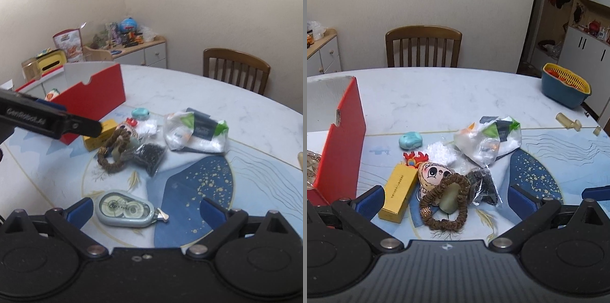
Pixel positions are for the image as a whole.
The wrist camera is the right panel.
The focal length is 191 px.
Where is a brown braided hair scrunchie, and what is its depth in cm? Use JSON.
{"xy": [449, 201], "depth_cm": 22.9}
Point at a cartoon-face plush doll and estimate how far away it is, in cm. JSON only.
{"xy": [436, 176], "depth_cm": 24.1}
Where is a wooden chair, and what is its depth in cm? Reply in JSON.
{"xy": [424, 32], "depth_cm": 99.4}
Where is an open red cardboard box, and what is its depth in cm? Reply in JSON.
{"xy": [346, 135], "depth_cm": 23.0}
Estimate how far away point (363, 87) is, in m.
0.457
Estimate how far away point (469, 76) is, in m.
0.546
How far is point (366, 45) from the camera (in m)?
1.029
